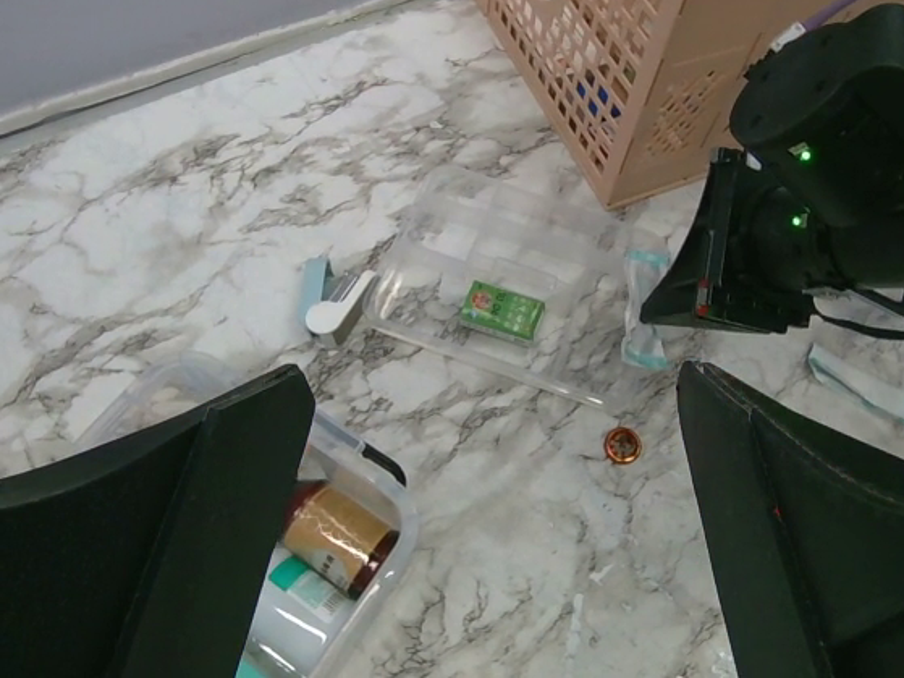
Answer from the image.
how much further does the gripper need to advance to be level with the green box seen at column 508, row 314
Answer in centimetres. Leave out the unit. 20.8
